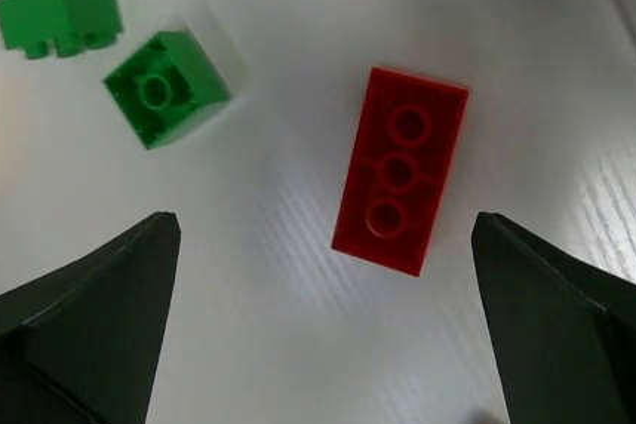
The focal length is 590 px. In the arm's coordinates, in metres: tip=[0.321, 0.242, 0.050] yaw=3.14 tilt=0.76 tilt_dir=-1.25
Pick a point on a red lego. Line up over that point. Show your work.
Red lego: pixel (411, 114)
Going straight down, the gripper lands at: (368, 188)
Offset right in the picture ≈ 0.014 m
Offset up in the picture ≈ 0.025 m
Picture right, in the arm's axes = (cos(yaw), sin(yaw)) = (cos(3.14), sin(3.14)) = (-1.000, 0.002)
Picture up, in the arm's axes = (-sin(yaw), cos(yaw)) = (-0.002, -1.000)
Move = offset right × picture right + offset up × picture up = 0.014 × (-1.000, 0.002) + 0.025 × (-0.002, -1.000) = (-0.014, -0.025) m
New position = tip + move = (0.321, 0.242) + (-0.014, -0.025) = (0.307, 0.217) m
Distance to move = √((-0.014)² + (-0.025)²) = 0.029 m
Lined up before the move (within 0.02 m)? 0.029 ≥ 0.02, so no
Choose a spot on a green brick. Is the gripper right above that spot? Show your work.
Green brick: pixel (168, 88)
Going straight down, the gripper lands at: (368, 188)
Offset right in the picture ≈ -0.073 m
Offset up in the picture ≈ 0.034 m
Picture right, in the arm's axes = (cos(yaw), sin(yaw)) = (cos(3.14), sin(3.14)) = (-1.000, 0.002)
Picture up, in the arm's axes = (-sin(yaw), cos(yaw)) = (-0.002, -1.000)
Move = offset right × picture right + offset up × picture up = -0.073 × (-1.000, 0.002) + 0.034 × (-0.002, -1.000) = (0.073, -0.034) m
New position = tip + move = (0.321, 0.242) + (0.073, -0.034) = (0.394, 0.208) m
Distance to move = √(0.073² + (-0.034)²) = 0.081 m
Lined up (within 0.02 m)? 0.081 ≥ 0.02, so no
